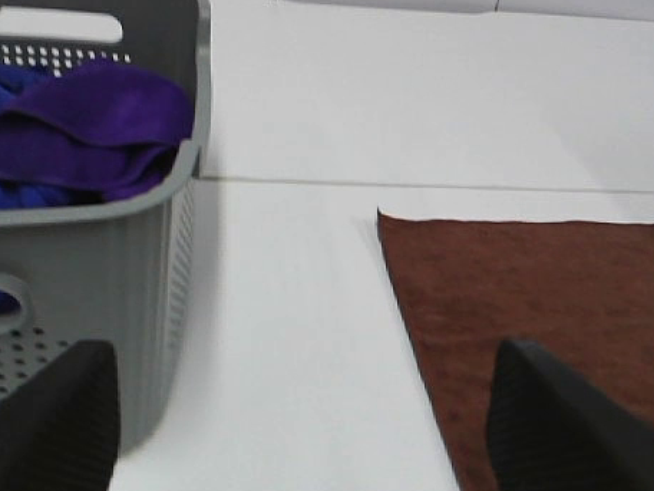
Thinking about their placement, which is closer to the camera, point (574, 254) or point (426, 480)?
point (426, 480)

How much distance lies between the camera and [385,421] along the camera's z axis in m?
0.473

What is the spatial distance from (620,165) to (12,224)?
0.690 metres

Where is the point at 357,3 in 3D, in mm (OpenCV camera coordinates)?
(51, -402, 1162)

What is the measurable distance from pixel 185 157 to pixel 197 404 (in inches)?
7.52

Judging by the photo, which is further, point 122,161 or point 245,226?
point 245,226

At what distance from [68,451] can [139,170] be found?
44.3 centimetres

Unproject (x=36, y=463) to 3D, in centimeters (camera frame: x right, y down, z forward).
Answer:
(-3.5, 2.6, 8.8)

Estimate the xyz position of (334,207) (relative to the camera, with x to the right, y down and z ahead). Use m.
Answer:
(0.007, -0.036, 0.670)

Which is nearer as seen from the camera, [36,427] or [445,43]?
[36,427]

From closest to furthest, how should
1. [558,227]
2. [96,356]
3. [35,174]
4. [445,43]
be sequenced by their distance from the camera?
[96,356] < [35,174] < [558,227] < [445,43]

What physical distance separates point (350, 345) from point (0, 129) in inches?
11.38

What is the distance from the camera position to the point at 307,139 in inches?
30.42

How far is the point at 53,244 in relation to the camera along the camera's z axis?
30.8 centimetres

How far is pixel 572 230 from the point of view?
682mm

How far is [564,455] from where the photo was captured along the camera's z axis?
0.316 feet

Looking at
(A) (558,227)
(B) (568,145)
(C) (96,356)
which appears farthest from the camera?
(B) (568,145)

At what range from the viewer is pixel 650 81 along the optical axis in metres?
1.016

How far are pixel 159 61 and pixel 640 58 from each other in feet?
2.589

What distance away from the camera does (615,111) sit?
0.920m

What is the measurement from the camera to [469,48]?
41.49 inches

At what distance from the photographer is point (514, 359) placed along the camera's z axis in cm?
11.1

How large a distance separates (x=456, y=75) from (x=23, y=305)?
2.501 ft
